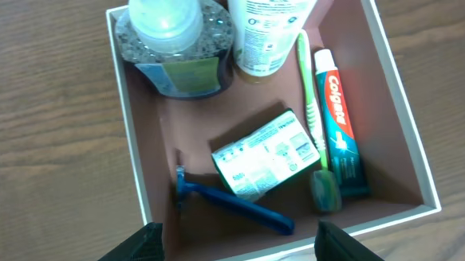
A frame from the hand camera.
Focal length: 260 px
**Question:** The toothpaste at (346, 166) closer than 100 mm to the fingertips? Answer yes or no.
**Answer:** No.

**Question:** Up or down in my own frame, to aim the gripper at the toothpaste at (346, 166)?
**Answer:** down

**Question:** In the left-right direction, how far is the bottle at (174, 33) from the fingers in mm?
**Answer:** left by 34

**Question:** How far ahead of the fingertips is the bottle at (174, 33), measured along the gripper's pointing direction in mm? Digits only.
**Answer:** 92

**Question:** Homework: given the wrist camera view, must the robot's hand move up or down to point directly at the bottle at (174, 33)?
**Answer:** up

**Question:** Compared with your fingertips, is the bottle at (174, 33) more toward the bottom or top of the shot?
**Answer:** Top.

